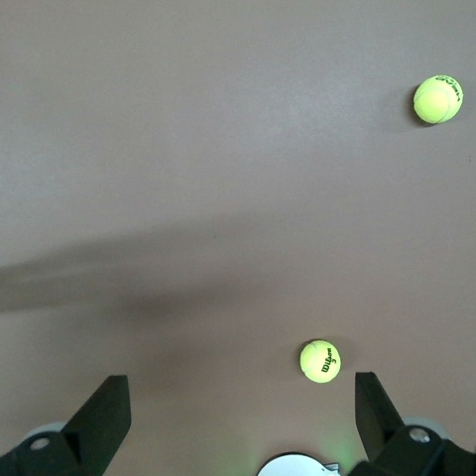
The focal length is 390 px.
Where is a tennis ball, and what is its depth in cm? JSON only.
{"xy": [438, 96], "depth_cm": 54.3}
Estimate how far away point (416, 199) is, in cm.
63.0
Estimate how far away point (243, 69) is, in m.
0.587
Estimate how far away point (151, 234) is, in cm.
64.1
